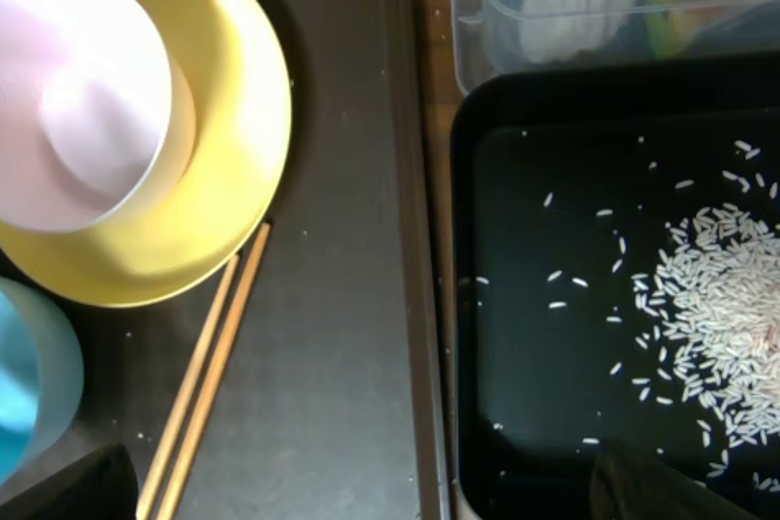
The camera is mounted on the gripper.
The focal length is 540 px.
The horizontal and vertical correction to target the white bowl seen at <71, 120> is 154 millimeters left and 37 millimeters up.
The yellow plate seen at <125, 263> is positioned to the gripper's left.
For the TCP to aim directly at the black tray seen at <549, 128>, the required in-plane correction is 89 millimeters right and 38 millimeters up.
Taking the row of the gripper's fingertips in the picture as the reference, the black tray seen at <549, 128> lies above it.
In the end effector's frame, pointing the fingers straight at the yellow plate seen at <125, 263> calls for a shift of 124 millimeters left and 34 millimeters down.
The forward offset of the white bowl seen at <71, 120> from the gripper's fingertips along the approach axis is 226 millimeters.
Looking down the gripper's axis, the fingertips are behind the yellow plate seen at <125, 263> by 196 millimeters.
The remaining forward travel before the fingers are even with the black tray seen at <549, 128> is 183 millimeters.
